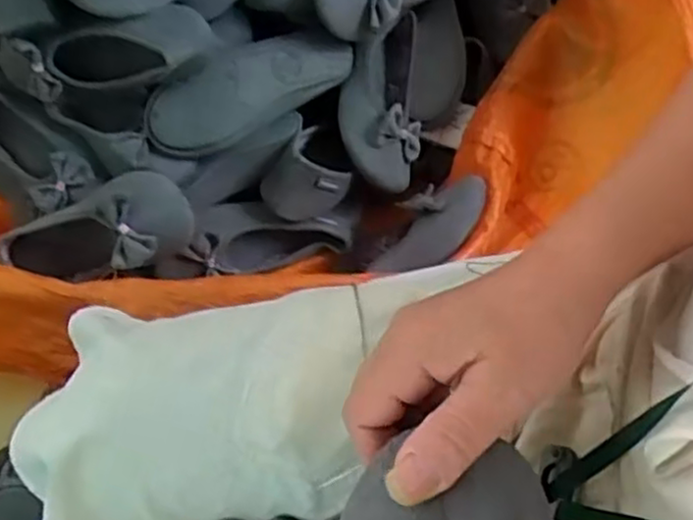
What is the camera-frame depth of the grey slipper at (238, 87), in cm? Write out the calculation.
Opposite edges: (154, 145), (339, 41)
Actual span across the view ≈ 24.0 cm
Span in pixels = √((339 − 154)² + (145 − 41)²) = 212 px
Focal length ≈ 720 px
Distance from the camera = focal length × actual span ÷ span in pixels = 720 × 24.0 ÷ 212 = 81.5 cm
